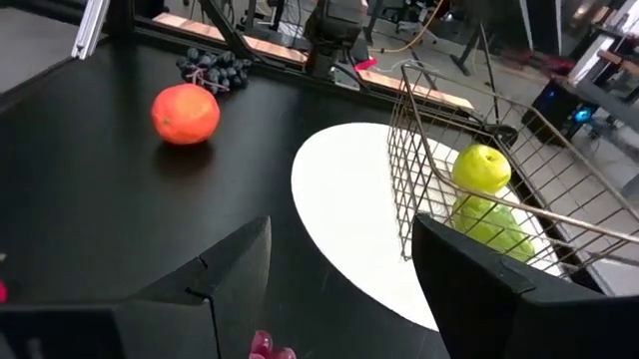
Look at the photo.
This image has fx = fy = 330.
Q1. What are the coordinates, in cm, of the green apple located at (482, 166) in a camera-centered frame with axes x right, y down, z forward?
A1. [22.4, -1.5, 43.6]

